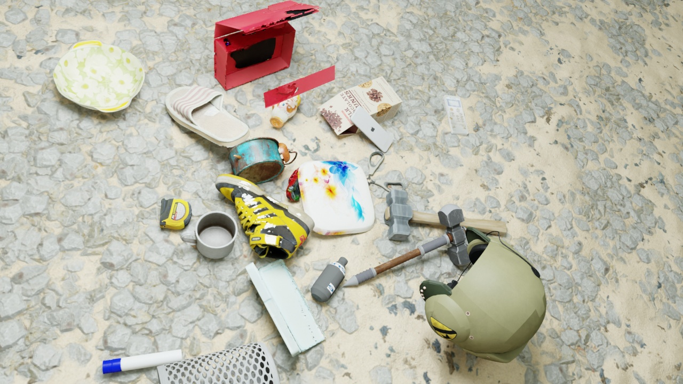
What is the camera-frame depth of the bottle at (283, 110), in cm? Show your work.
Edge pixels: (270, 123), (299, 95)
Physical size across the line of sight ≈ 10.2 cm
Size in the image = √((299 − 270)² + (123 − 95)²) = 40 px
Focal length ≈ 490 px
Distance = focal length × physical size / size in the image = 490 × 10.2 / 40 = 125.0 cm
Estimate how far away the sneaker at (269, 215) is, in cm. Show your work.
Edge pixels: (215, 182), (308, 236)
Physical size across the line of sight ≈ 23.0 cm
Size in the image = √((308 − 215)² + (236 − 182)²) = 108 px
Distance = focal length × physical size / size in the image = 490 × 23.0 / 108 = 104.4 cm
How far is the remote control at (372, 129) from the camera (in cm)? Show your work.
Edge pixels: (353, 112), (390, 146)
Physical size across the line of sight ≈ 12.7 cm
Size in the image = √((390 − 353)² + (146 − 112)²) = 50 px
Distance = focal length × physical size / size in the image = 490 × 12.7 / 50 = 124.5 cm
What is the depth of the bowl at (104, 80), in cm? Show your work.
Edge pixels: (53, 76), (145, 76)
Physical size across the line of sight ≈ 21.4 cm
Size in the image = 145 − 53 = 92 px
Distance = focal length × physical size / size in the image = 490 × 21.4 / 92 = 114.0 cm
